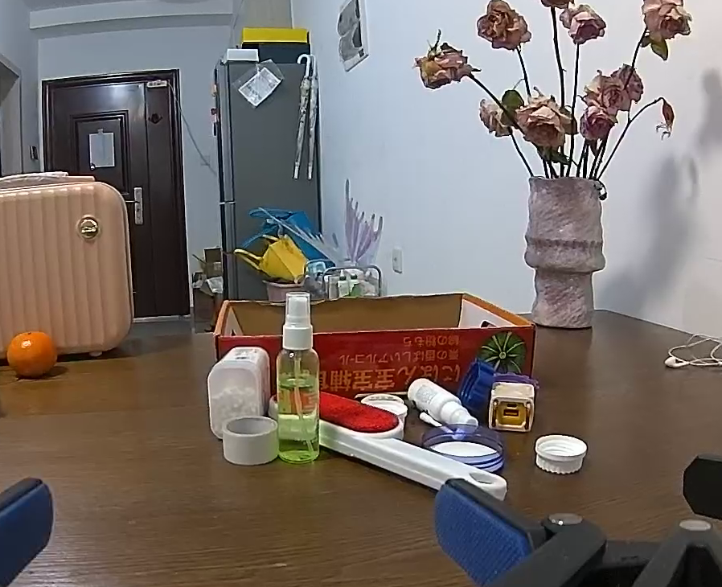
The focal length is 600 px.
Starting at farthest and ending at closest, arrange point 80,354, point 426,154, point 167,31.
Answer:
point 167,31 → point 426,154 → point 80,354

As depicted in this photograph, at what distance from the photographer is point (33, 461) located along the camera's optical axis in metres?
0.42

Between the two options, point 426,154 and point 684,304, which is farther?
point 426,154

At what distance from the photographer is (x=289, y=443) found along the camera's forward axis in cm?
44.6

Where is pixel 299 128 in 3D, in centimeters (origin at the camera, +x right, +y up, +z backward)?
(-33.1, 95.2, -336.8)

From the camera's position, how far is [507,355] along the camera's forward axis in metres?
0.61

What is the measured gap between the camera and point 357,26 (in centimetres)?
250.1

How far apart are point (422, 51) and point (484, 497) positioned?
2.01m

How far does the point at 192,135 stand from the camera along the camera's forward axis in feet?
15.85

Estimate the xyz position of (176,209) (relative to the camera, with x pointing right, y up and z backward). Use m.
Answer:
(-1.536, 0.724, -4.880)

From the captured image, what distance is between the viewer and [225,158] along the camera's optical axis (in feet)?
10.78

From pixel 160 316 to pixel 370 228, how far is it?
296.8cm

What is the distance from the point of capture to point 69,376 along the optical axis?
665 millimetres

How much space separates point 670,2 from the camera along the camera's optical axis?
707 mm

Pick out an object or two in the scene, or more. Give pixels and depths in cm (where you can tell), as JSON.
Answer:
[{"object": "red cardboard box", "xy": [376, 335], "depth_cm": 58.2}, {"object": "green spray bottle", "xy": [298, 399], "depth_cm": 44.0}, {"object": "small white dropper bottle", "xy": [441, 403], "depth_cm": 52.2}, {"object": "white cap", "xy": [559, 453], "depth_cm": 43.1}, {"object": "grey ring", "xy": [250, 440]}]

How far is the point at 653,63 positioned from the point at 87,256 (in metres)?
0.99

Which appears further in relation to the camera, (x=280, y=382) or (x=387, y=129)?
(x=387, y=129)

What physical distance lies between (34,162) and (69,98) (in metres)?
0.65
